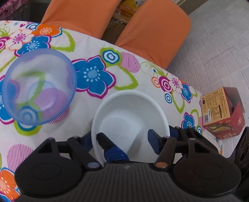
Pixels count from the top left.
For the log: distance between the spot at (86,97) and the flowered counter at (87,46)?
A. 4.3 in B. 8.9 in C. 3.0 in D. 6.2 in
A
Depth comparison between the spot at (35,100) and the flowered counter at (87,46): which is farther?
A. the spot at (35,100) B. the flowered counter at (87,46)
B
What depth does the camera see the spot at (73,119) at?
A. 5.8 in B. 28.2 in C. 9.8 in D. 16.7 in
A
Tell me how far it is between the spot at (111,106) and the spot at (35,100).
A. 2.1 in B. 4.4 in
B
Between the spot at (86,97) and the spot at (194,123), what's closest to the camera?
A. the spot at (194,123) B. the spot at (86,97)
B
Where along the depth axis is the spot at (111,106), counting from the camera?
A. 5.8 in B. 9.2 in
A
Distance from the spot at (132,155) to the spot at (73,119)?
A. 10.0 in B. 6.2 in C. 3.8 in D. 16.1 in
C
